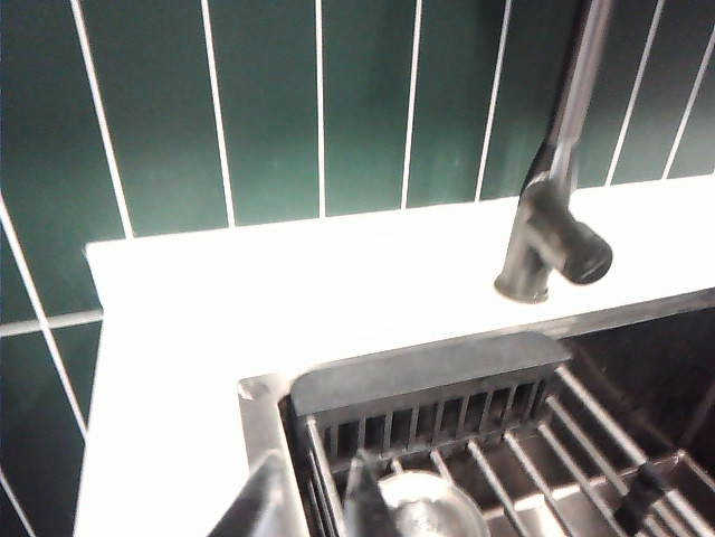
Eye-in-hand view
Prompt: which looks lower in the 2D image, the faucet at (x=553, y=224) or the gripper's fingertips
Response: The gripper's fingertips are lower in the 2D image.

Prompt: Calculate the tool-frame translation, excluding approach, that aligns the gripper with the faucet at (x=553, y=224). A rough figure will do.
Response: Aligning the claw with the faucet at (x=553, y=224) in the gripper frame takes 15 centimetres to the right and 8 centimetres down.

